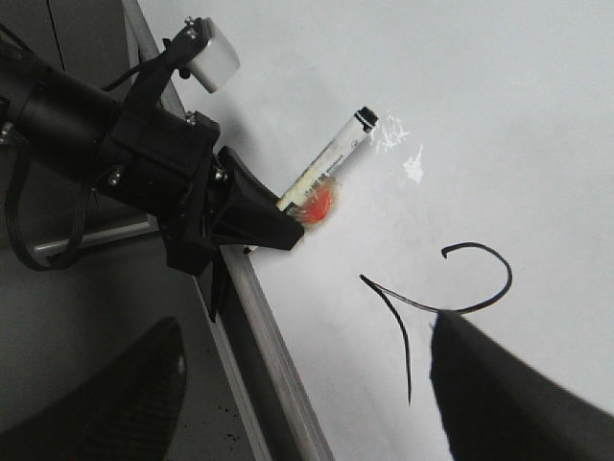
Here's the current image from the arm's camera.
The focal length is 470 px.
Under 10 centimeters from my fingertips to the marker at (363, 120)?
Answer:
No.
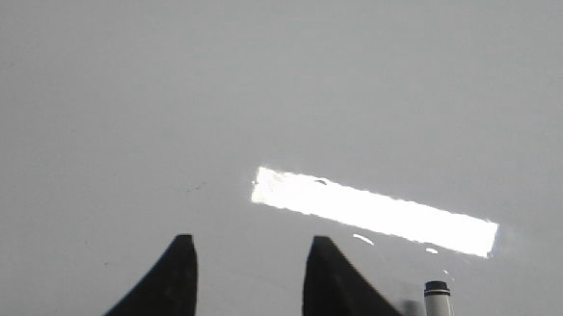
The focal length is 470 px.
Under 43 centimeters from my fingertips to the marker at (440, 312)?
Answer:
Yes.
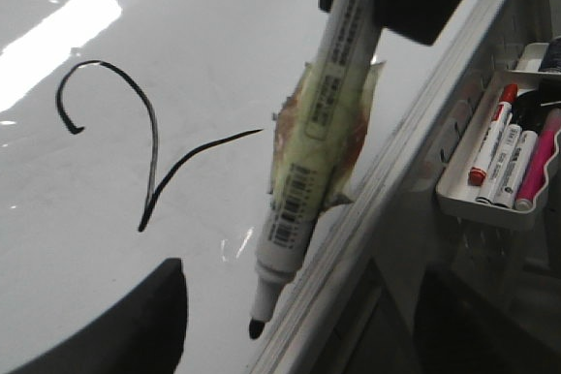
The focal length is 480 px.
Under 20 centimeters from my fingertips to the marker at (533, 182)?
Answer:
No.
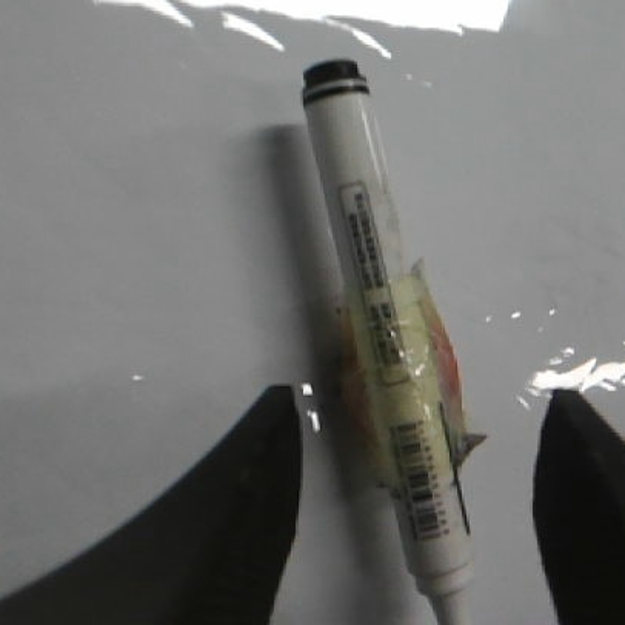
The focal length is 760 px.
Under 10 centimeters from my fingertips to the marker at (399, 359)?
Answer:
Yes.
